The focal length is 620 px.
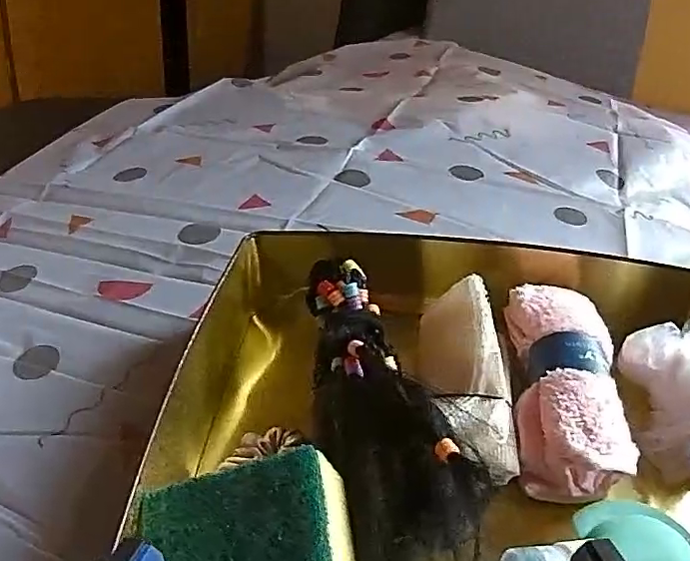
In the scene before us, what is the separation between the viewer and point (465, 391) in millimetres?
265

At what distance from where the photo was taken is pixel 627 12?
2.865 ft

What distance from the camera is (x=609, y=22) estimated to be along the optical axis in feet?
2.93

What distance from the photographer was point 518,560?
19.1 cm

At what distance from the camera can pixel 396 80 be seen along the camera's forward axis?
0.76 m

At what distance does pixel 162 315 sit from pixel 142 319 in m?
0.01

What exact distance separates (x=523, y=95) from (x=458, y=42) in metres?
0.38

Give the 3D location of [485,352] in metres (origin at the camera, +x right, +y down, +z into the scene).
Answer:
(0.064, 0.032, 0.272)

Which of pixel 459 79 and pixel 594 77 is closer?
pixel 459 79

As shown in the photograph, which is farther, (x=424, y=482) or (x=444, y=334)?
(x=444, y=334)

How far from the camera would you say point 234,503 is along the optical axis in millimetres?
186

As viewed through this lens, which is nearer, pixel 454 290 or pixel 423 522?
pixel 423 522

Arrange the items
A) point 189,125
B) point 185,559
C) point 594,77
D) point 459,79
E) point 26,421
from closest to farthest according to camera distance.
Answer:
point 185,559
point 26,421
point 189,125
point 459,79
point 594,77

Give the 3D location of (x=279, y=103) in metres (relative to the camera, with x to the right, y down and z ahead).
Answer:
(-0.075, -0.202, 0.675)

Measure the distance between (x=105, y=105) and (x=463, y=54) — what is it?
50.6 centimetres

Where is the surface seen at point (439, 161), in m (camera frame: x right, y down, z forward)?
(0.083, -0.108, 0.539)

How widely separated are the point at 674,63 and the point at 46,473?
3.348 feet

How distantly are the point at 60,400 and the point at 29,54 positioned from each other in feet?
2.57

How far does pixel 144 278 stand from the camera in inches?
15.27

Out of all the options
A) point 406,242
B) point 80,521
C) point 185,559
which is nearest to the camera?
point 185,559

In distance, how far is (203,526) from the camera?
18.3cm

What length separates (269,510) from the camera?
18.0 centimetres

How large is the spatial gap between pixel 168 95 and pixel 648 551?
1.24 m
